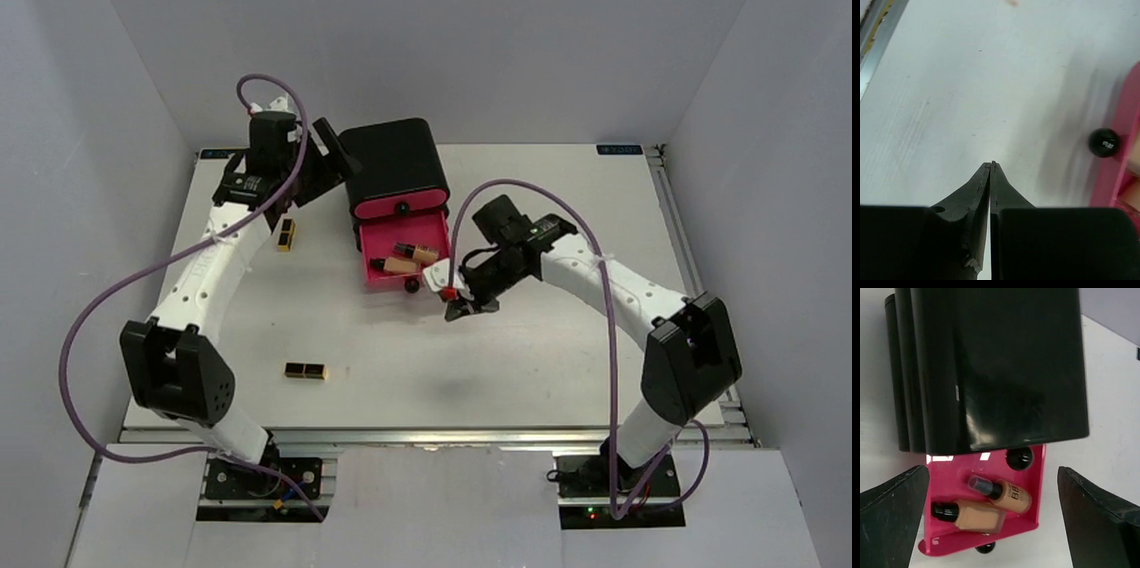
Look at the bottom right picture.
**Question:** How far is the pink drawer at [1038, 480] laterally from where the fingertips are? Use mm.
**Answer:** Close to 58 mm to the right.

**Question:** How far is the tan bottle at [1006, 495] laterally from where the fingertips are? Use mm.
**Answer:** Close to 12 mm to the right.

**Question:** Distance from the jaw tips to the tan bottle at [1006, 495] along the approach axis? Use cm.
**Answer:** 8.6 cm forward.

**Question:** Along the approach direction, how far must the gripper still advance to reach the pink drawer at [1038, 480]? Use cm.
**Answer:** Approximately 12.0 cm.

